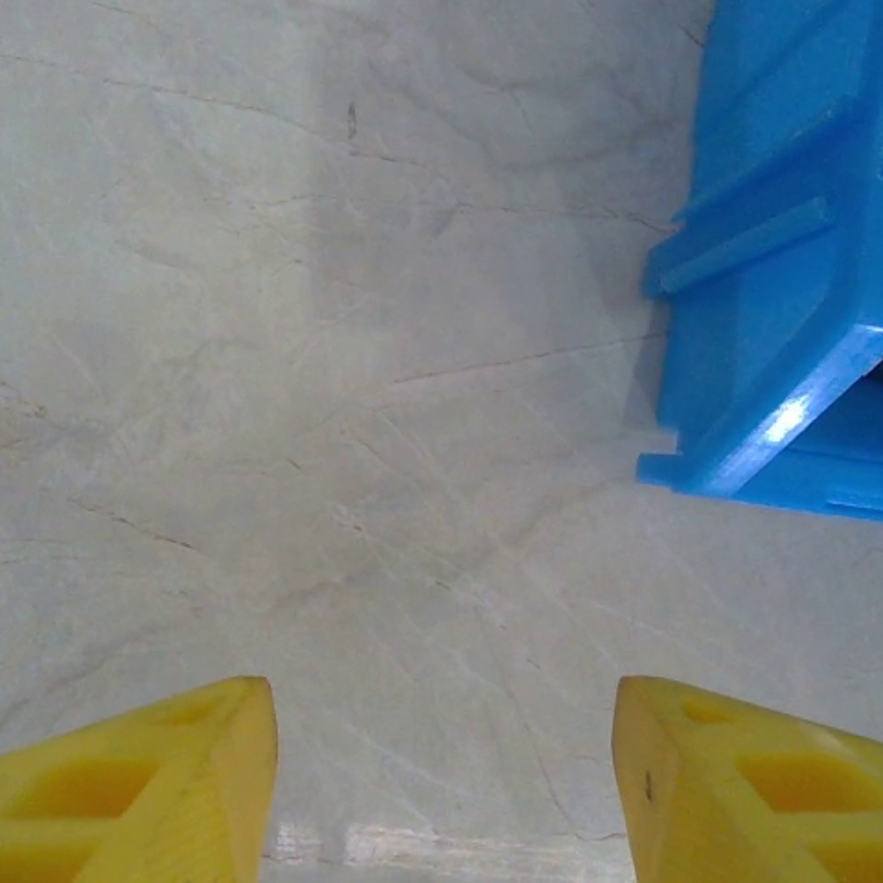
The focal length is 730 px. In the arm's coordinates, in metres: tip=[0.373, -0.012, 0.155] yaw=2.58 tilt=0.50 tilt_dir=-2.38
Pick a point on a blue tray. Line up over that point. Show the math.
Blue tray: at (782, 179)
Going straight down, the gripper lands at: (385, 569)
Offset right in the image ≈ 0.082 m
Offset up in the image ≈ 0.094 m
Image right, in the arm's axes = (cos(yaw), sin(yaw)) = (cos(2.58), sin(2.58)) = (-0.846, 0.533)
Image up, in the arm's axes = (-sin(yaw), cos(yaw)) = (-0.533, -0.846)
Move = offset right × image right + offset up × image up = 0.082 × (-0.846, 0.533) + 0.094 × (-0.533, -0.846) = (-0.119, -0.036) m
Goal = tip + move = (0.373, -0.012) + (-0.119, -0.036) = (0.254, -0.048) m
Distance to move = √((-0.119)² + (-0.036)²) = 0.124 m
Lined up before the move (within 0.02 m)? 0.124 ≥ 0.02, so no
